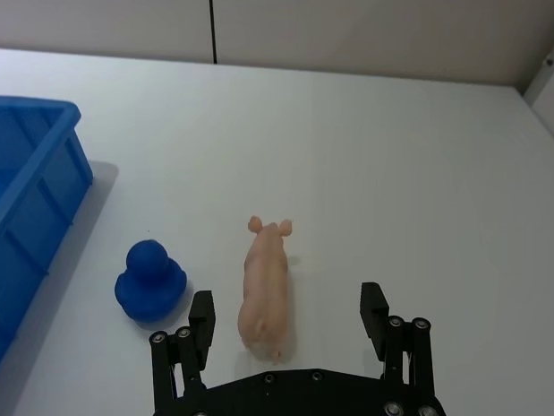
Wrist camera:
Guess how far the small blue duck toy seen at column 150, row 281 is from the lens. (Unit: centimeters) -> 22.9
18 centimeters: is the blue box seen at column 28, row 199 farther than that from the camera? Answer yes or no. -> yes
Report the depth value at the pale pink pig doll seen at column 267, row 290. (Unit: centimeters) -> 22.7
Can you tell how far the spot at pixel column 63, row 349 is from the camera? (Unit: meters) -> 0.225
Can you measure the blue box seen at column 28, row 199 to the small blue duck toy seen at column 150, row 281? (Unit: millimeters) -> 99
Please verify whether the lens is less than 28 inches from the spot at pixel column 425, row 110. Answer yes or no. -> yes
